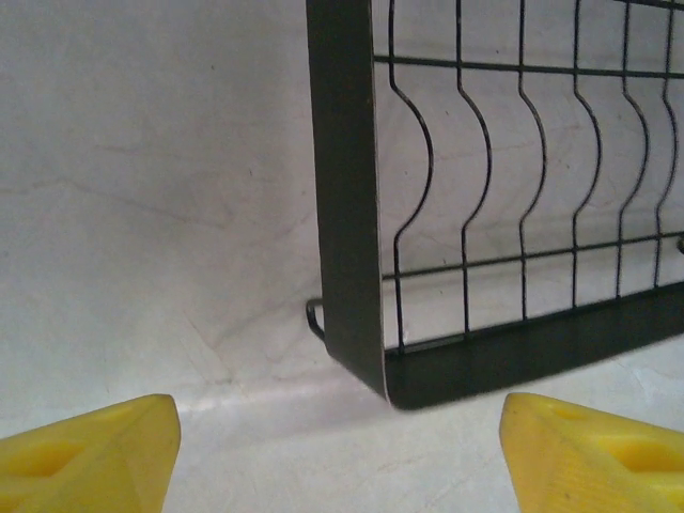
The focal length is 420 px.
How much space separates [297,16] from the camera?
0.177 meters

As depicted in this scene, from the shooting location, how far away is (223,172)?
17.3 centimetres

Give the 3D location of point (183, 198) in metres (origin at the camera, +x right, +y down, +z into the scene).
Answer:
(-0.061, -0.024, 0.168)

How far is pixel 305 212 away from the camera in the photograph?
188 mm

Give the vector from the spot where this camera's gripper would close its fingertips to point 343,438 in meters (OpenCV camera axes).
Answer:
(0.003, 0.055, 0.116)

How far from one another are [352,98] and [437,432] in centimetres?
18.4

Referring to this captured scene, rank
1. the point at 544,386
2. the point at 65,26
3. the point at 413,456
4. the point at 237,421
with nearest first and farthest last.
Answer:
1. the point at 65,26
2. the point at 237,421
3. the point at 413,456
4. the point at 544,386

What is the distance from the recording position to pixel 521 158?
230mm

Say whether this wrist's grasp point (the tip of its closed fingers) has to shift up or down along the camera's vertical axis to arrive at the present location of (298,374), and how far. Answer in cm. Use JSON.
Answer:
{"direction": "down", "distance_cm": 1.9}

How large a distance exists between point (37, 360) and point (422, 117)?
0.194m

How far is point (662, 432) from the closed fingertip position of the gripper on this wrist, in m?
0.059

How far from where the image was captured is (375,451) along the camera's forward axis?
8.51 inches

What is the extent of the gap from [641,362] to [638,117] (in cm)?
16.7

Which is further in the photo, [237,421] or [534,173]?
[534,173]

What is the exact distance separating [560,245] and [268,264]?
0.177m

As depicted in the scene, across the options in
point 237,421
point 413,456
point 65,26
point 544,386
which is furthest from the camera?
point 544,386

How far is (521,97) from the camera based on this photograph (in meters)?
0.226

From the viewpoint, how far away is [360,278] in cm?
13.8

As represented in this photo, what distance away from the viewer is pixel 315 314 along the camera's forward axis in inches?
7.69

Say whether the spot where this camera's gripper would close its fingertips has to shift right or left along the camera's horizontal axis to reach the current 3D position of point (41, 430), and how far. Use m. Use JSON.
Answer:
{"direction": "left", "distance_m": 0.052}

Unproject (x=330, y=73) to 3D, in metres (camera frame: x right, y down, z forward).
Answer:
(-0.002, -0.064, 0.145)

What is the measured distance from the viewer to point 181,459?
0.179m

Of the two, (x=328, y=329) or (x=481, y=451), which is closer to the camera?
(x=328, y=329)

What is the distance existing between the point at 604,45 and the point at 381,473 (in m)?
0.275

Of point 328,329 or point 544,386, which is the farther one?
point 544,386

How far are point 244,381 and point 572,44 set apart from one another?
252 mm

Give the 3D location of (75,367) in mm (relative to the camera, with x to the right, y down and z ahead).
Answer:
(-100, 42, 160)
